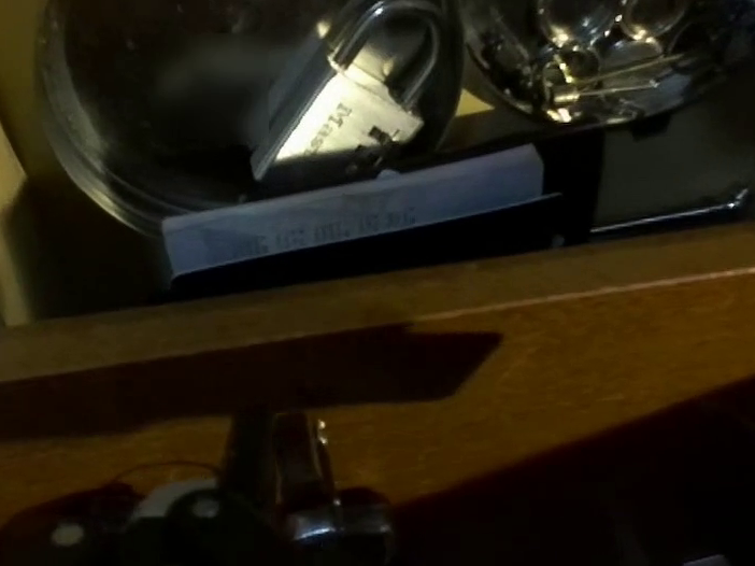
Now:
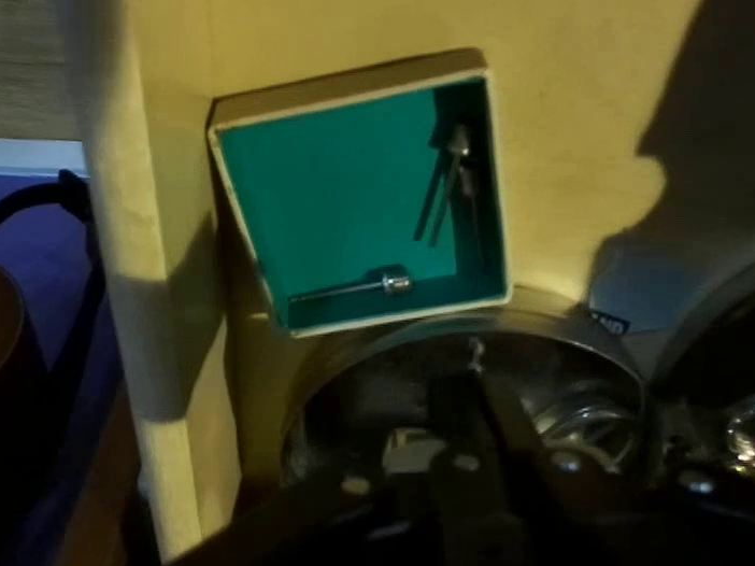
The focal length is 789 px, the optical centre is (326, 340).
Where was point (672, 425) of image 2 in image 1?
[481, 17]
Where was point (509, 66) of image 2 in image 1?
out of view
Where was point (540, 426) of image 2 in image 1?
[338, 42]
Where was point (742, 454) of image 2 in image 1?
[557, 39]
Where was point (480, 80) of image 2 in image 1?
out of view
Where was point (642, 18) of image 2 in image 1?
out of view
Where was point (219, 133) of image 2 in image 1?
out of view
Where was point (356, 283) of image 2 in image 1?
out of view
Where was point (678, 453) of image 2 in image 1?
[492, 51]
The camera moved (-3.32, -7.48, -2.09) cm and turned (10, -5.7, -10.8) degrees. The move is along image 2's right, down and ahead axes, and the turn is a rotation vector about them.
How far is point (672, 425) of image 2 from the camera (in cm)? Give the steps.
Match in image 1: (481, 17)
Lens distortion: small
With the camera's turn undone = (481, 17) rotated by (-10, 5.7, 10.8) degrees = (598, 202)
Disparity in y = 202 - 425 = -223 px
Pixels from centre = 202 - 340 = -138 px
Depth = (focal length · move down - pixels from centre · move ahead) / disparity = (789 · (-7.48) - (-138) · (-2.09)) / (-223) = (-5901.72 - 288.42) / (-223) = -6190.14 / (-223) = 27.8 cm
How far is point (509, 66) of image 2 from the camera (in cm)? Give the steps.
Match in image 1: out of view, so can't triangulate
Depth by eye ≈ 19.9 cm
